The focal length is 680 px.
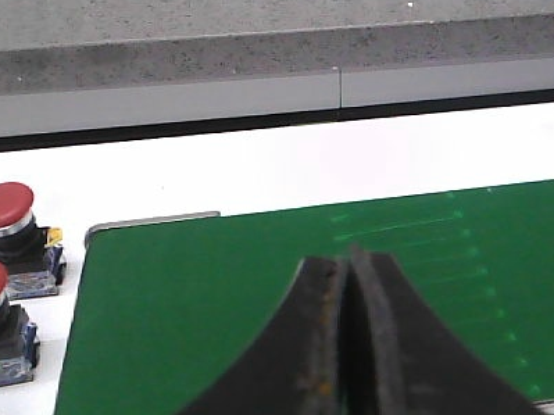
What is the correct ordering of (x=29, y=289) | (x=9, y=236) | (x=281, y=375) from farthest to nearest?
1. (x=29, y=289)
2. (x=9, y=236)
3. (x=281, y=375)

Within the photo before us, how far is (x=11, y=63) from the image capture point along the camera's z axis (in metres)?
0.546

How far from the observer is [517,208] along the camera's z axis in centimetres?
40.6

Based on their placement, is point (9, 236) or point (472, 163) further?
point (472, 163)

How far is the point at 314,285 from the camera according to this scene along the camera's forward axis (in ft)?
0.337

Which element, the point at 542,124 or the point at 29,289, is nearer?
the point at 29,289

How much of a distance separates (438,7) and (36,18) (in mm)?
333

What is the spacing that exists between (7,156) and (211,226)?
0.266 metres

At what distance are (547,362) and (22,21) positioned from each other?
1.560 ft

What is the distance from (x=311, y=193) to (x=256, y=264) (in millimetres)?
153

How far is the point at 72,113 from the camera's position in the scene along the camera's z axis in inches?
23.26

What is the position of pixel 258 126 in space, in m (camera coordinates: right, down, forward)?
(-0.016, -0.072, 0.609)

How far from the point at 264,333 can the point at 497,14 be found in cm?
51.4

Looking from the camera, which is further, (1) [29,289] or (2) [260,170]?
(2) [260,170]

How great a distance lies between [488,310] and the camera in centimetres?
35.4

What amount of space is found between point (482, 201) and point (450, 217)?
2.5cm

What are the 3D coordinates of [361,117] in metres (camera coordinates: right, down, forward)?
(0.076, -0.081, 0.608)

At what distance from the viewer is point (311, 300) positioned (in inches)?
3.84

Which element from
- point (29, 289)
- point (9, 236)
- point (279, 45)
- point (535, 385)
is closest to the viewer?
point (535, 385)

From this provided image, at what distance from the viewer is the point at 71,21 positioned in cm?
56.8

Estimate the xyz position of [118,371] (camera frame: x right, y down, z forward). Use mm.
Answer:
(-75, 78, 349)

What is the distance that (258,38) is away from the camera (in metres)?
0.538

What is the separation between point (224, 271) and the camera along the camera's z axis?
1.282 ft
